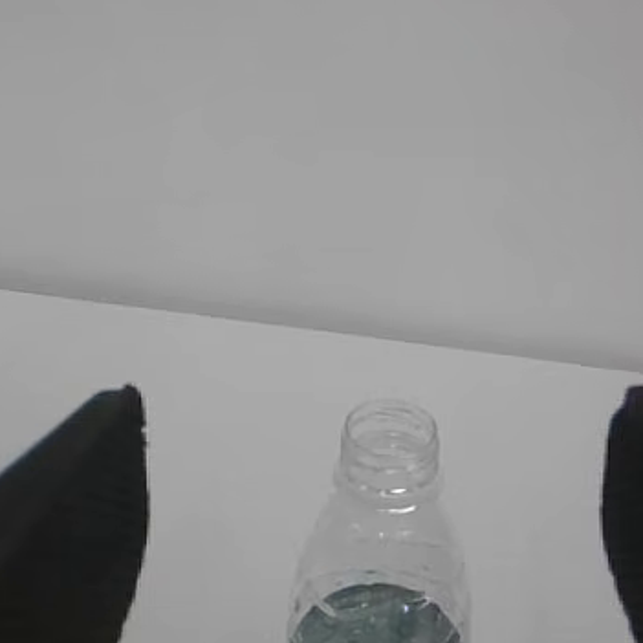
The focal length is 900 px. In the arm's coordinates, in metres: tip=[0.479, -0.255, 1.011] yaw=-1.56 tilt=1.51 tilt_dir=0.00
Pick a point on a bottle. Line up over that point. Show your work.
Bottle: pixel (378, 631)
Where the gripper would land: below the image
Error right in the image ≈ 0.013 m
Error up in the image ≈ 0.088 m
Image right, in the arm's axes = (cos(yaw), sin(yaw)) = (cos(-1.56), sin(-1.56)) = (0.011, -1.000)
Image up, in the arm's axes = (-sin(yaw), cos(yaw)) = (1.000, 0.011)
Move = error right × image right + error up × image up = 0.013 × (0.011, -1.000) + 0.088 × (1.000, 0.011) = (0.088, -0.012) m
New position = tip + move = (0.479, -0.255) + (0.088, -0.012) = (0.567, -0.267) m
Length of the move = √(0.088² + (-0.012)²) = 0.089 m
Lined up already (within 0.02 m)? 0.089 ≥ 0.02, so no
